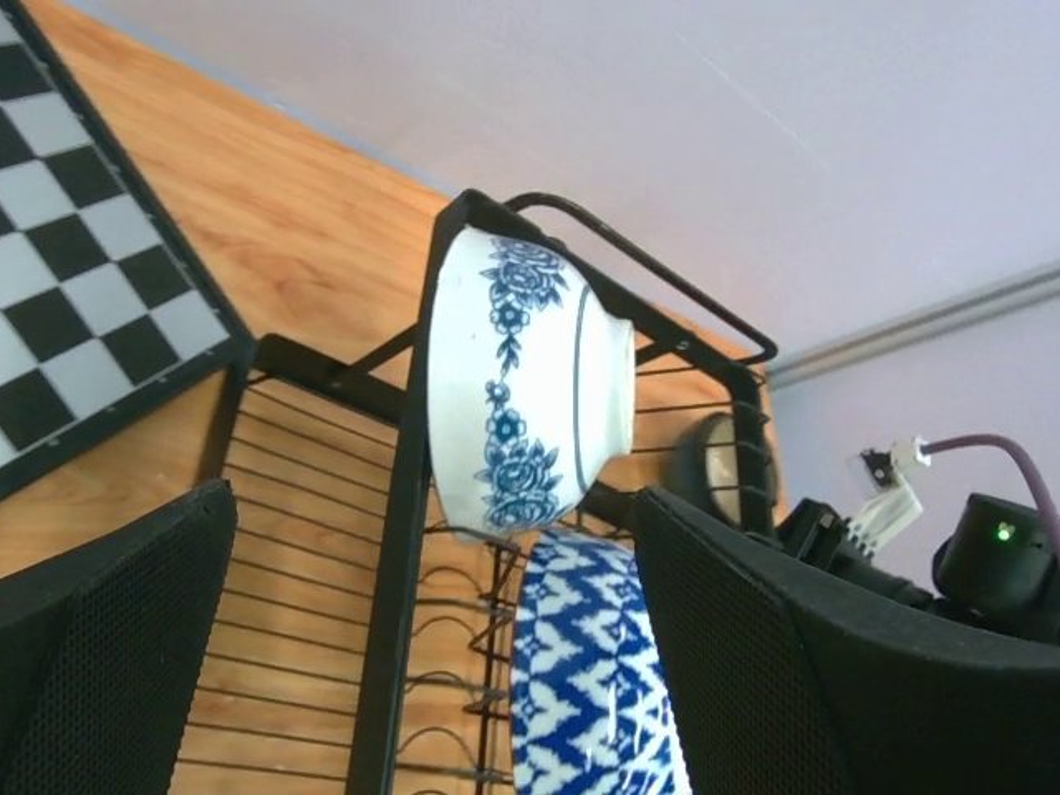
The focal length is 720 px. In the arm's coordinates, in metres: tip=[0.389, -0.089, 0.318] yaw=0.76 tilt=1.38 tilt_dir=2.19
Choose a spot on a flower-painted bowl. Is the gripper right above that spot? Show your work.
Flower-painted bowl: pixel (530, 390)
Going straight down, the gripper lands at: (90, 638)
Gap right in the picture: about 0.055 m
Gap up in the picture: about 0.052 m
Picture right, in the arm's axes = (cos(yaw), sin(yaw)) = (cos(0.76), sin(0.76)) = (0.725, 0.689)
Picture up, in the arm's axes = (-sin(yaw), cos(yaw)) = (-0.689, 0.725)
Move = gap right * picture right + gap up * picture up = 0.055 * (0.725, 0.689) + 0.052 * (-0.689, 0.725) = (0.004, 0.076) m
Goal = tip + move = (0.389, -0.089) + (0.004, 0.076) = (0.393, -0.013) m
Distance to move = sqrt(0.004^2 + 0.076^2) = 0.076 m
Lined up (within 0.02 m)? 0.076 >= 0.02, so no
